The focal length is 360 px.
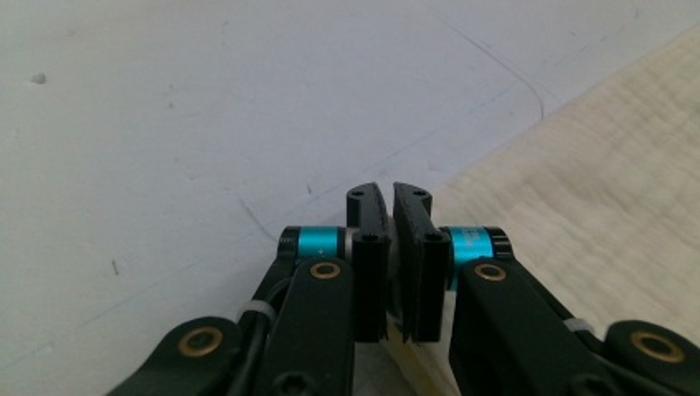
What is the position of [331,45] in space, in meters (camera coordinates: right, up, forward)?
(-0.010, 0.078, 0.182)

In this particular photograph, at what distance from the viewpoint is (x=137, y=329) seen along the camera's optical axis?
10.2 centimetres

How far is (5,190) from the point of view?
12.3 cm

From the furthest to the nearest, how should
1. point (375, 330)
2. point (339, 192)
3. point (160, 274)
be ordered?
point (339, 192) → point (160, 274) → point (375, 330)

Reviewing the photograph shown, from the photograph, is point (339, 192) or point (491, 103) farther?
point (491, 103)

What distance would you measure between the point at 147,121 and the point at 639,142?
0.214 meters

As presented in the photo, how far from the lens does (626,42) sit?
0.206 m

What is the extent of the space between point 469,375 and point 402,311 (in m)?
0.022

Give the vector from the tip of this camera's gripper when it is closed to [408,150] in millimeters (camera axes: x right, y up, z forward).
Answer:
(14, 27, 33)

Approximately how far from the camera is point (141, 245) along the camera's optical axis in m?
0.116

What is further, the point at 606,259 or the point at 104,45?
the point at 104,45

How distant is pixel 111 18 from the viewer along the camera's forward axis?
0.182m

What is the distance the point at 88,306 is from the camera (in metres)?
0.104

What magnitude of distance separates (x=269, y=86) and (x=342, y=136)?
43 millimetres

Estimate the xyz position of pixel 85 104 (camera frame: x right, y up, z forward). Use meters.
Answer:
(-0.110, 0.039, 0.148)

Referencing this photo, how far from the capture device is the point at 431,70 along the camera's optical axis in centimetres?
17.7

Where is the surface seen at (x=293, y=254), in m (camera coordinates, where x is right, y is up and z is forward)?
(-0.013, -0.013, 0.083)

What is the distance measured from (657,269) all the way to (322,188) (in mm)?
122

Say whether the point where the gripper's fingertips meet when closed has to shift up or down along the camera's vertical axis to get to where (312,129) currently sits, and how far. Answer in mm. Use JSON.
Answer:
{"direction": "up", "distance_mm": 36}

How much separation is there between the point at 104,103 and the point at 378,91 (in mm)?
117

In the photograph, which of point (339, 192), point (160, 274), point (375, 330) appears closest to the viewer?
point (375, 330)

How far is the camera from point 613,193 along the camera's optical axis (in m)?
0.143

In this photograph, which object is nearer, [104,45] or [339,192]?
[339,192]

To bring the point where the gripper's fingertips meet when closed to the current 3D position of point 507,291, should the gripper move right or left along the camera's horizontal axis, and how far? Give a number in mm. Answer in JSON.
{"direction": "right", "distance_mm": 19}

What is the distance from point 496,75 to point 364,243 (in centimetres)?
14.2

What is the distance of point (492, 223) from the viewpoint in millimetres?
130

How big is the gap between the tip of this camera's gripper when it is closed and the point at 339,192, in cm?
2.6
